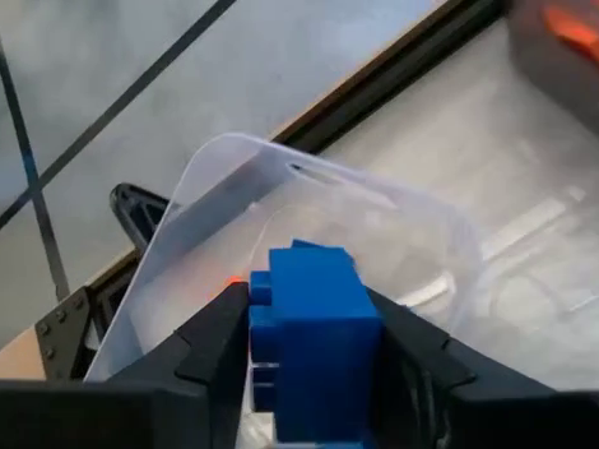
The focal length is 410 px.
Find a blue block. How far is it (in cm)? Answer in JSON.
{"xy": [314, 318], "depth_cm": 7.9}
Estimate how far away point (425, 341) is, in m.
0.071
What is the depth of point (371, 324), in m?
0.079
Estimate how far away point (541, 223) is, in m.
0.197
